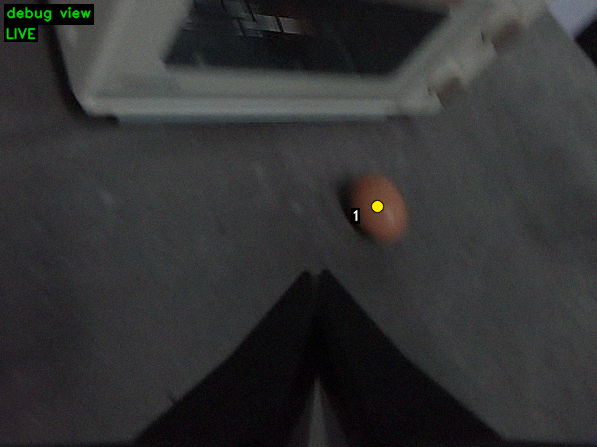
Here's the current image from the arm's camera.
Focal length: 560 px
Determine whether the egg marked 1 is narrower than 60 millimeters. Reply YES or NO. YES.
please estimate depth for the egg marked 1 466 millimeters.
